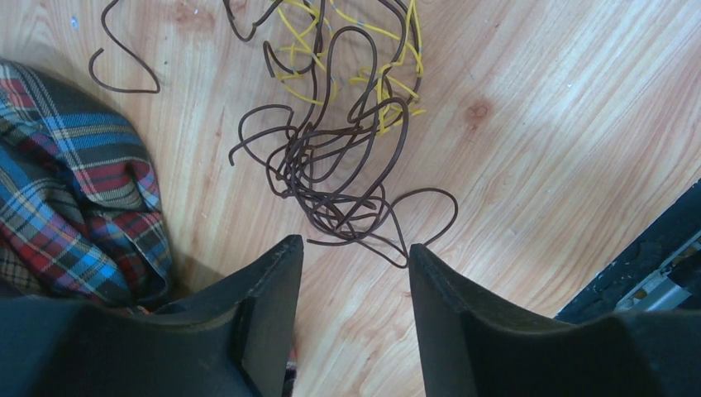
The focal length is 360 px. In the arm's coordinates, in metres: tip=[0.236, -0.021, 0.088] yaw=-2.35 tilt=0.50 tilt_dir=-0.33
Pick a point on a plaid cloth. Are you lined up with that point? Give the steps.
Plaid cloth: at (83, 241)
Going straight down, the gripper lands at: (387, 181)
Offset right in the picture ≈ -0.183 m
Offset up in the picture ≈ -0.038 m
Picture right, in the arm's axes = (cos(yaw), sin(yaw)) = (cos(-2.35), sin(-2.35)) = (-0.703, -0.711)
Picture up, in the arm's axes = (-sin(yaw), cos(yaw)) = (0.711, -0.703)
Move = offset right · picture right + offset up · picture up = -0.183 · (-0.703, -0.711) + (-0.038) · (0.711, -0.703) = (0.102, 0.157) m
New position = tip + move = (0.236, -0.021) + (0.102, 0.157) = (0.338, 0.136) m
Length of the move = √(0.102² + 0.157²) = 0.187 m
Lined up (within 0.02 m)? 0.187 ≥ 0.02, so no
